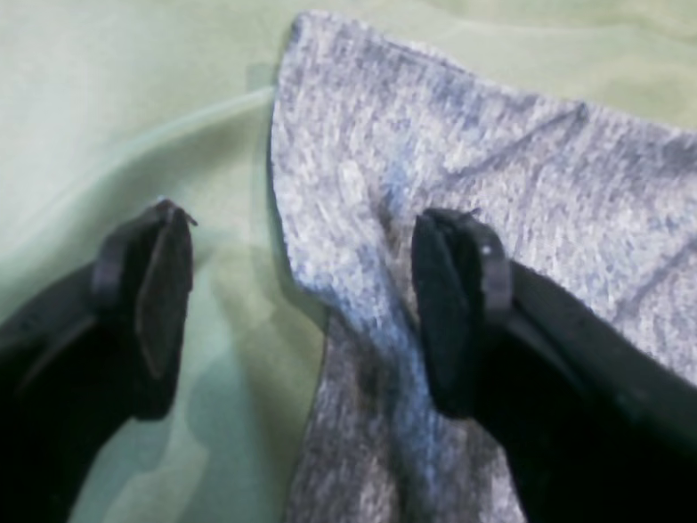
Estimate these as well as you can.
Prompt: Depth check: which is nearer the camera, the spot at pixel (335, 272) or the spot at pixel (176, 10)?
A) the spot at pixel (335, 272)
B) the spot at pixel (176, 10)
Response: A) the spot at pixel (335, 272)

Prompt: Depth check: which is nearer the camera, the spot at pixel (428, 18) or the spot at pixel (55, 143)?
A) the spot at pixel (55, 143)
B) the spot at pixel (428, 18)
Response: A) the spot at pixel (55, 143)

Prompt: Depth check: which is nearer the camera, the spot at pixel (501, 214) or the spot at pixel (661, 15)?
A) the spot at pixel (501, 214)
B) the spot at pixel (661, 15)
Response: A) the spot at pixel (501, 214)

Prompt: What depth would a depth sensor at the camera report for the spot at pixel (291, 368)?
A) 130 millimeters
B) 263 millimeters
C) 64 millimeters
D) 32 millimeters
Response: A) 130 millimeters

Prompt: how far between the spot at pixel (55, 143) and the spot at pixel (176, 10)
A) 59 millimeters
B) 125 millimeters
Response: A) 59 millimeters

